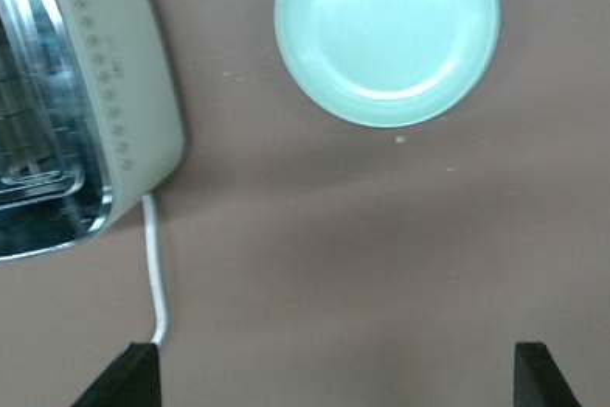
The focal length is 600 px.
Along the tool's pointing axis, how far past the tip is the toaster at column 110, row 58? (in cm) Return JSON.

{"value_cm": 28.9}

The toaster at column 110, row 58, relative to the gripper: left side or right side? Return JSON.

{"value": "left"}

